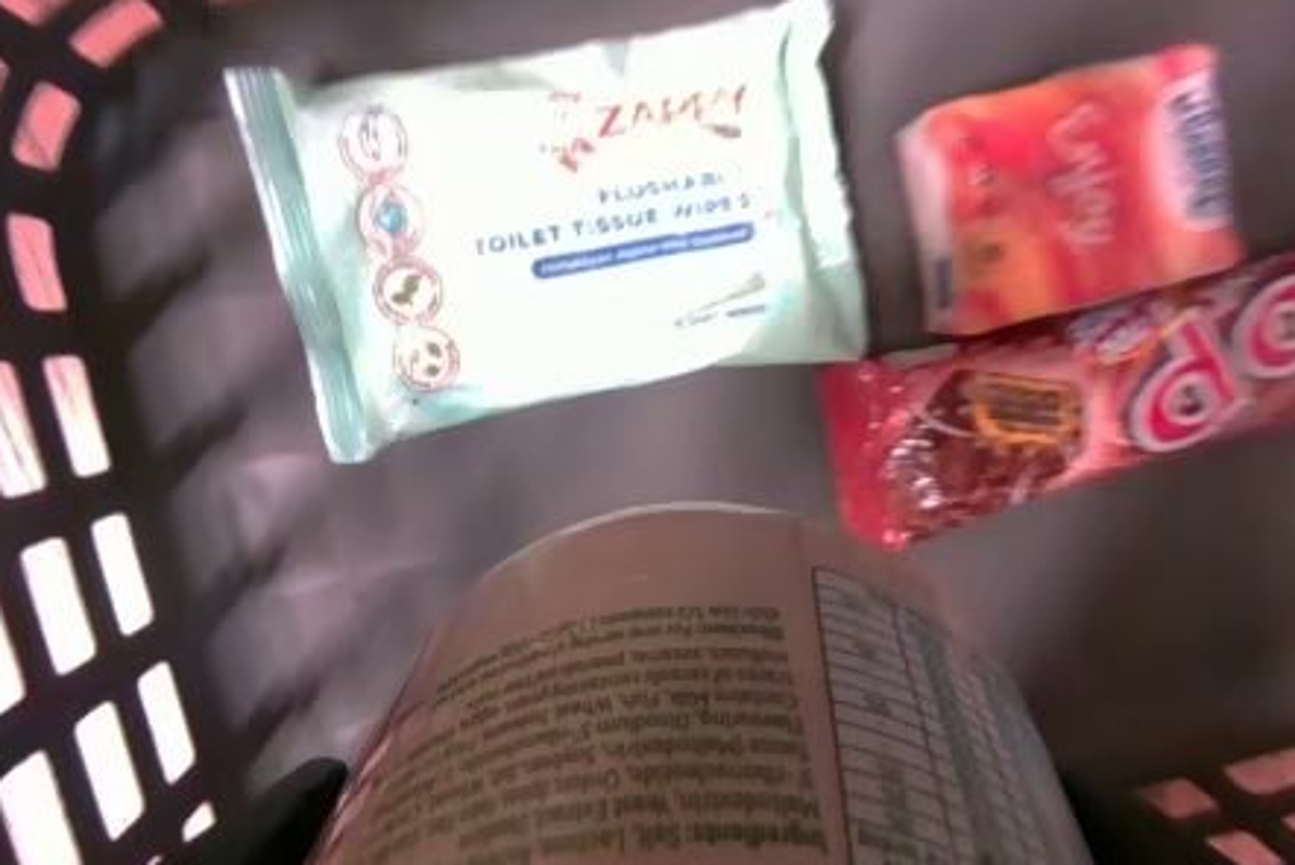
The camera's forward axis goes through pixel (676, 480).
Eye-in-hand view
Assuming the axes x forward, y left, z up, what is the location of the orange packet in inches relative to the camera?
=> [8.5, -3.5, 2.6]
Express the location of the red sweet wrapper relative to the camera as a 3D vector in inches, with the axes being x forward, y left, z up.
=> [9.5, -4.6, 0.9]
Give three numbers, x, y, z, in inches: the position of the pale pink printed label relative to the camera, with axes x forward, y left, z up.
=> [2.5, -0.1, -0.6]
